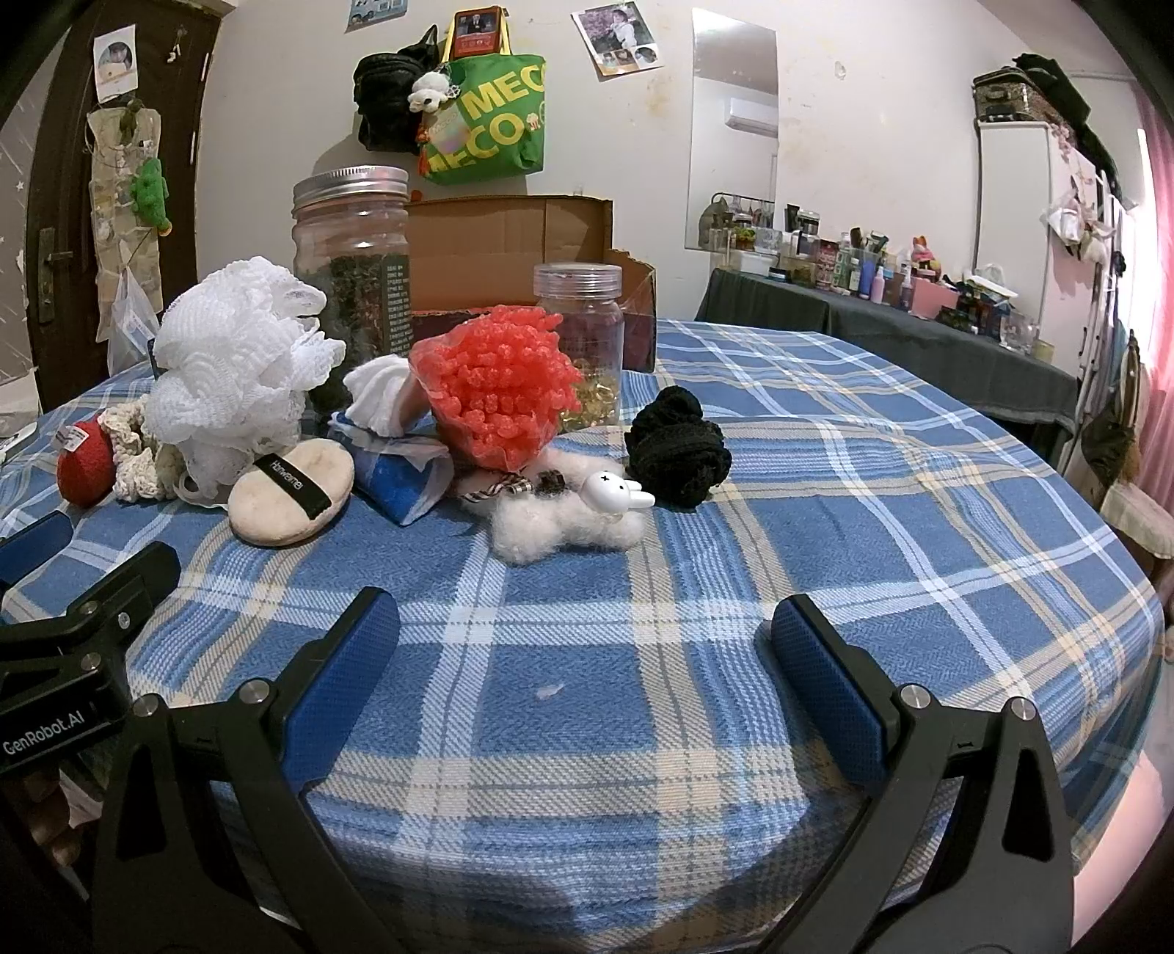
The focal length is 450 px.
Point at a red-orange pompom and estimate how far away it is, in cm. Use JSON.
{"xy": [499, 382], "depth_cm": 13.1}
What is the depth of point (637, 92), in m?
1.004
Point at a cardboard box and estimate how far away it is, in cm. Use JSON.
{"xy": [478, 249], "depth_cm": 48.3}
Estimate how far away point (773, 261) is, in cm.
117.8
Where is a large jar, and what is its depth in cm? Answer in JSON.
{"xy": [348, 213], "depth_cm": 14.8}
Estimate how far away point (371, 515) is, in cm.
14.6
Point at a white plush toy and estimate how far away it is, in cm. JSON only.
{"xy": [434, 91], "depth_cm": 79.6}
